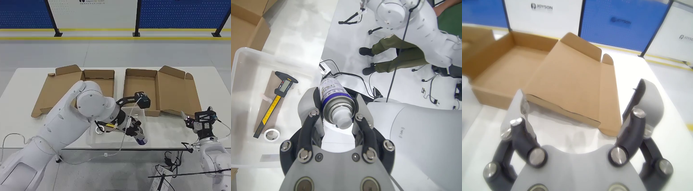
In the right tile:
1. Tell me the distance from the viewpoint to the open cardboard box located at <514, 59>. Give it in inches.
about 16.5 inches
2. How far back from the lens is the surface at <508, 101>? Give it in inches.
about 9.7 inches
3. Please report the distance between the lens and the surface at <500, 98>. Give it in inches.
about 9.6 inches
4. How far from the surface at <478, 8> is the surface at <615, 24>? Give it in inches.
about 109.8 inches
5. Which is nearest the camera out of the surface at <606, 141> and the surface at <615, 24>?
the surface at <606, 141>
6. What distance separates the surface at <644, 42> from the camera? Give it in inches.
about 84.8 inches
